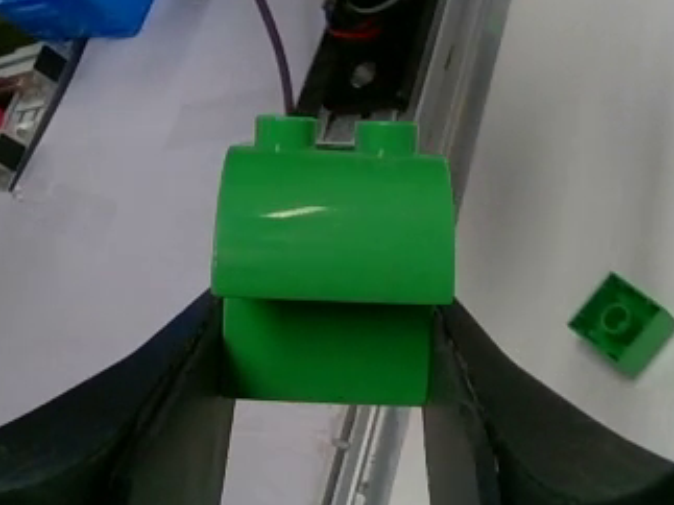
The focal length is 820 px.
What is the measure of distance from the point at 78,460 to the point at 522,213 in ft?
1.245

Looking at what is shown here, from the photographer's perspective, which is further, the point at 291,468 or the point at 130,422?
the point at 291,468

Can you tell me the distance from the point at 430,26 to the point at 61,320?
0.378 meters

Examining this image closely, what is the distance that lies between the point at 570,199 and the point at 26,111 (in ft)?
2.193

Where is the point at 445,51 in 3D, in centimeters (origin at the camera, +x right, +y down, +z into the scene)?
(7.2, -13.3, 53.1)

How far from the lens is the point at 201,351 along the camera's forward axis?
0.115m

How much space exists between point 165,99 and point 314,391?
64.0 cm

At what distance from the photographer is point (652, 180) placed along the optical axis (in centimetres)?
39.0

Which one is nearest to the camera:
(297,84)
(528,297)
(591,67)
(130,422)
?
(130,422)

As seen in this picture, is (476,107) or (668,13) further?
(476,107)

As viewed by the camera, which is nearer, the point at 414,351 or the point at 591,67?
the point at 414,351

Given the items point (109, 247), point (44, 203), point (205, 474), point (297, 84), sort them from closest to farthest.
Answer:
point (205, 474)
point (297, 84)
point (109, 247)
point (44, 203)

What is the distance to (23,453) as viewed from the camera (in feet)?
0.256

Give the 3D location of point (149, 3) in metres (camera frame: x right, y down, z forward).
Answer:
(-0.190, -0.254, 0.825)

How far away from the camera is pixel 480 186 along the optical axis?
45.7cm

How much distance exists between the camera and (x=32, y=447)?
0.080 m

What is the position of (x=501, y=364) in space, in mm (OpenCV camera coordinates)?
(21, 14, 106)

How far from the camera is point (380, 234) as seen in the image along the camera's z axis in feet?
0.352

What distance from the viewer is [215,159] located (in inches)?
24.74

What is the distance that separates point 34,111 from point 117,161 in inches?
8.12

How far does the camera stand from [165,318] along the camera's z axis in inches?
22.87

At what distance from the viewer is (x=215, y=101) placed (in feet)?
2.183

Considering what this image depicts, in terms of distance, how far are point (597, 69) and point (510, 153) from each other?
0.065 m
